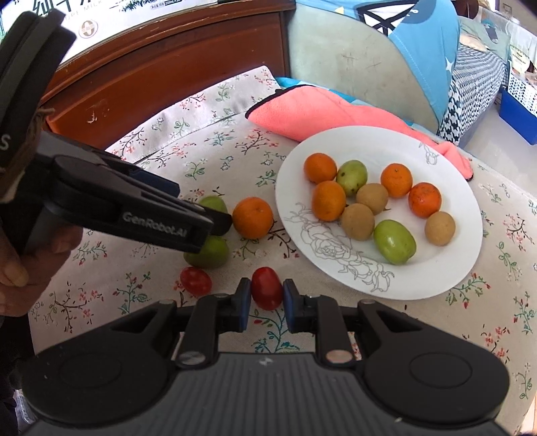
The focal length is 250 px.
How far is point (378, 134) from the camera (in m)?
0.26
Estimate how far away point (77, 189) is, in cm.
7.9
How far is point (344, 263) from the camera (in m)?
0.17
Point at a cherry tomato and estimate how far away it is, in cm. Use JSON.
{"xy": [195, 281], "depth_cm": 17.7}
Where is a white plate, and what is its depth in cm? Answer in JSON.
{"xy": [452, 268], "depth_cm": 15.5}
